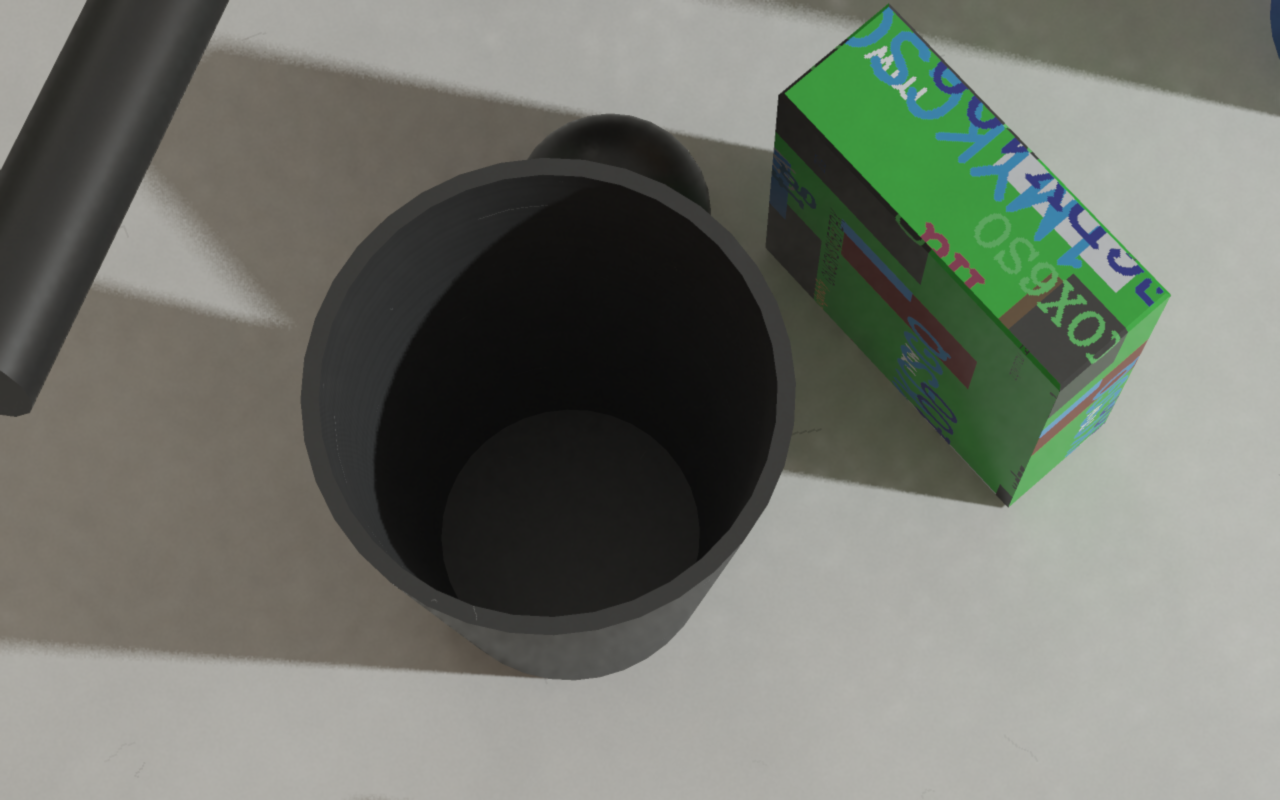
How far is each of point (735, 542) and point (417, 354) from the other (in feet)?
0.280

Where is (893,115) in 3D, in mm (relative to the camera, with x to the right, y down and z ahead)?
(45, -50, 534)

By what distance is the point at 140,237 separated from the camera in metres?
0.622

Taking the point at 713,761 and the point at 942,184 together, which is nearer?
the point at 942,184

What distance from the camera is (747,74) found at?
0.629m

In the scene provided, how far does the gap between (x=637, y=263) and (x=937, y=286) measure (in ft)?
0.175

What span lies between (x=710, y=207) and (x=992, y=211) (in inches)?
3.31

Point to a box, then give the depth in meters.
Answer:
(954,255), 0.527 meters

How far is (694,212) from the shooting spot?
0.507 meters

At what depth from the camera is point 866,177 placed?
0.531 metres

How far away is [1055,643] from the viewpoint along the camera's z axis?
1.957ft

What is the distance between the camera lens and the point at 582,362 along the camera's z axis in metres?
0.583

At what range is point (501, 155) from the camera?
2.051ft

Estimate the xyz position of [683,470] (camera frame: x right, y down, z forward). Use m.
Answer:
(0.009, 0.014, 0.601)

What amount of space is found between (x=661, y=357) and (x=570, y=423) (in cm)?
4.5

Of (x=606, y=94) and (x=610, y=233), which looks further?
(x=606, y=94)

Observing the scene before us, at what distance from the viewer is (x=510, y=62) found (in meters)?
0.631

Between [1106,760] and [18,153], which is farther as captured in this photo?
[1106,760]
